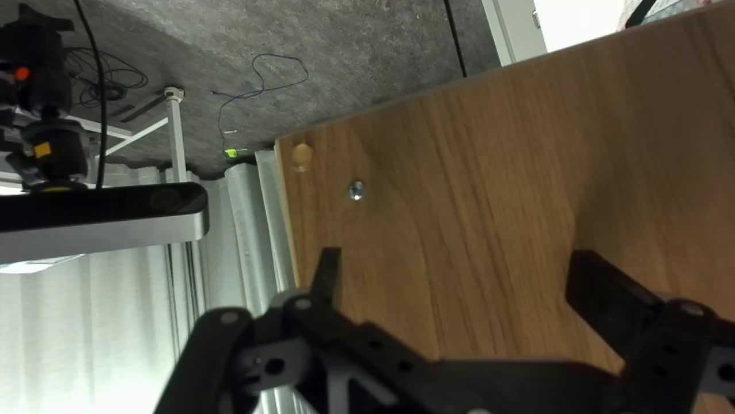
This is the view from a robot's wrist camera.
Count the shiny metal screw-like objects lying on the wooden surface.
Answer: One
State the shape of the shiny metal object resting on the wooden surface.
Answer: Small and round
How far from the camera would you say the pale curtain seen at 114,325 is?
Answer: around 2.64 m
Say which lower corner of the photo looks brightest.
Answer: The lower left
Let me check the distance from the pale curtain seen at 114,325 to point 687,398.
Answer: around 3.12 m
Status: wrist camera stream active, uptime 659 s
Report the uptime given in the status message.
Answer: 659 s
